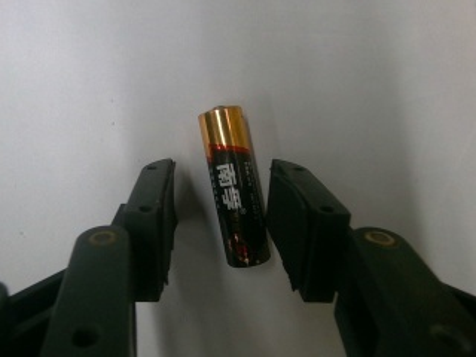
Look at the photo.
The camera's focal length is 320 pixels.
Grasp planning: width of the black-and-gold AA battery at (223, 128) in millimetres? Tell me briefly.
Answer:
The black-and-gold AA battery at (223, 128): about 14 mm.
